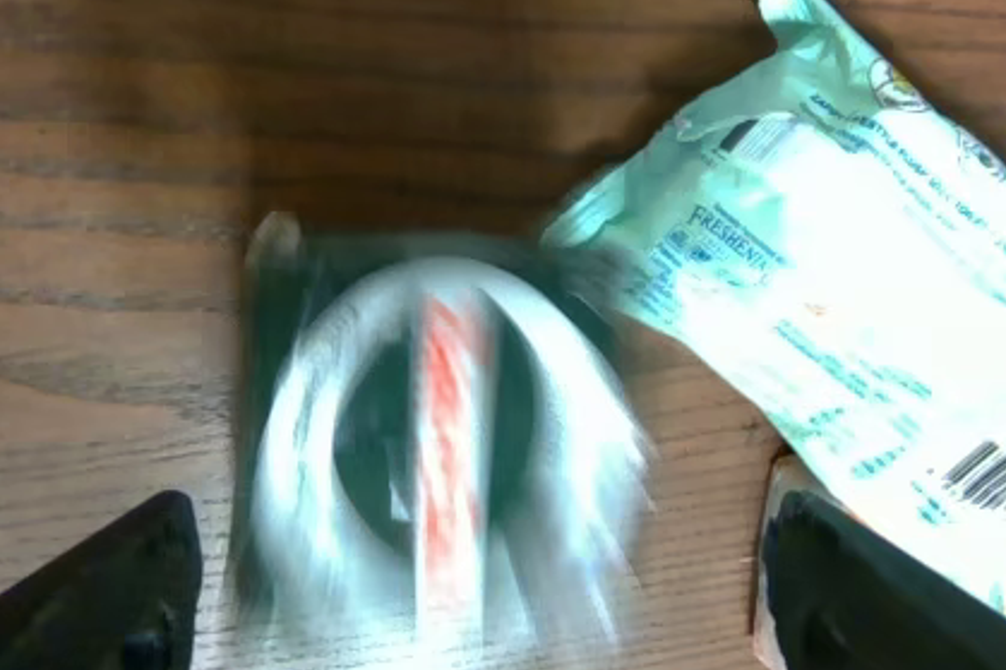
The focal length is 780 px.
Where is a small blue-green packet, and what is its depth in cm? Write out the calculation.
Pixel: (954, 354)
Edges: (769, 418), (996, 160)
Span in pixels = sqrt((996 - 769)^2 + (418 - 160)^2) = 344 px
True span: about 6.2 cm
Distance = focal length * true span / span in pixels = 780 * 6.2 / 344 = 14.1 cm
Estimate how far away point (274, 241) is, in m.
0.150
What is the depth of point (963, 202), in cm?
13.8
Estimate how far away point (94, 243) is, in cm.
14.2
